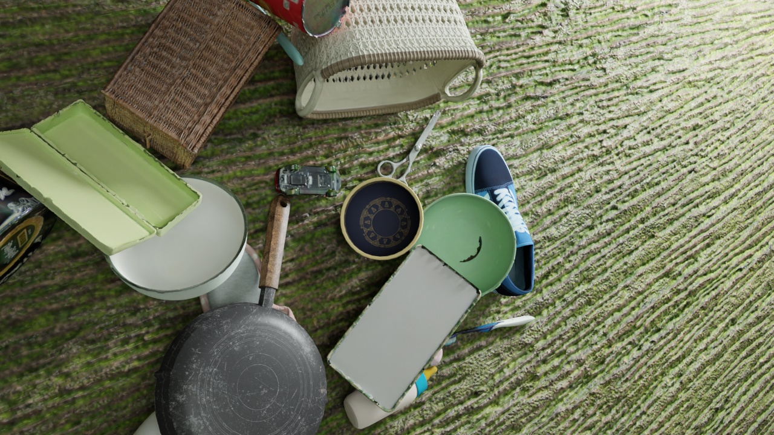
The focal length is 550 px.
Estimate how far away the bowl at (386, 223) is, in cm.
77.4
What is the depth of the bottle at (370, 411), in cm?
78.4
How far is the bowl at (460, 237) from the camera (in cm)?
81.4
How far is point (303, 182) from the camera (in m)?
0.727
